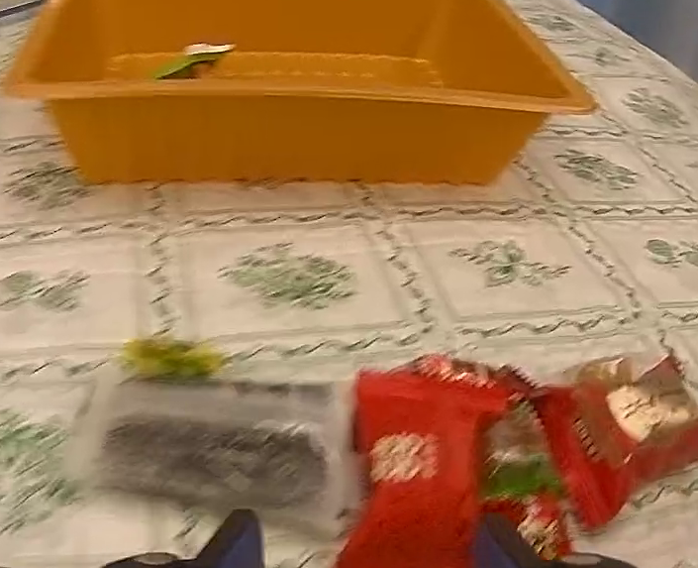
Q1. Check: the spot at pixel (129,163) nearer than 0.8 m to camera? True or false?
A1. True.

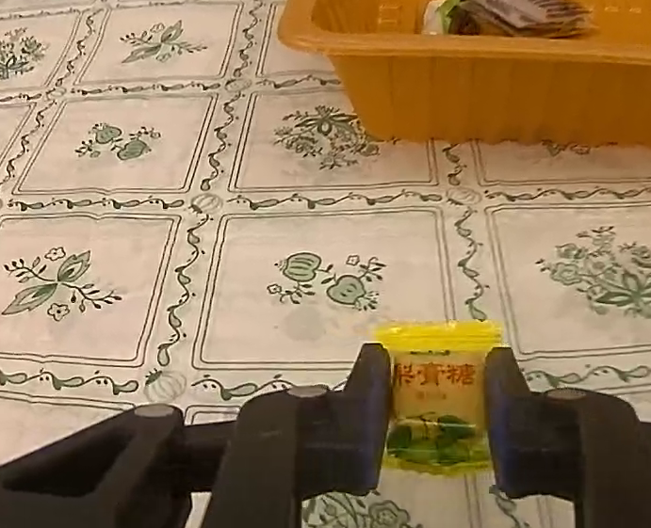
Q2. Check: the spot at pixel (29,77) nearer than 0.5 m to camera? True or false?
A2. True.

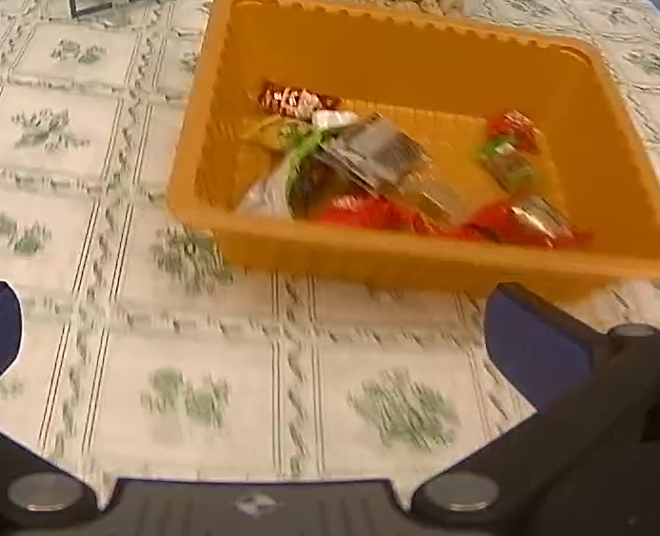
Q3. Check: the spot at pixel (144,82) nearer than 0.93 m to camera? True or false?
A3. True.

